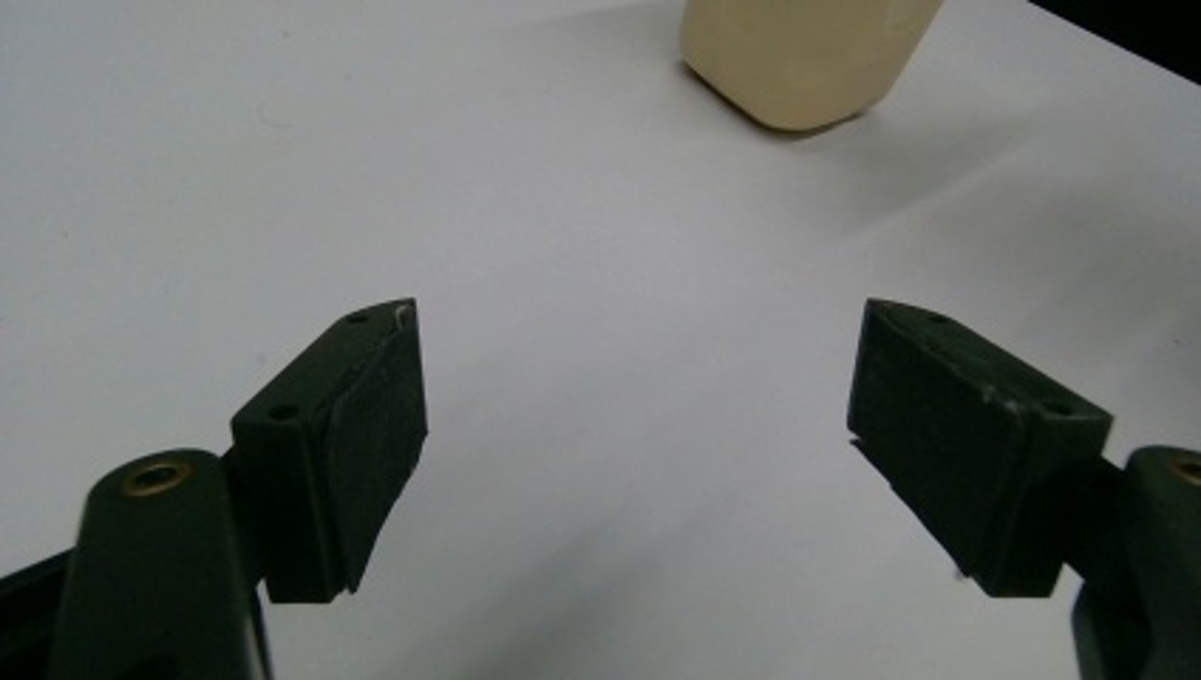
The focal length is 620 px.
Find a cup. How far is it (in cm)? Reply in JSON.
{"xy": [800, 58], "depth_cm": 23.9}
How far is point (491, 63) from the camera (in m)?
0.269
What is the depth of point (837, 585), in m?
0.148
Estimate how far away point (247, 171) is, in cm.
20.2
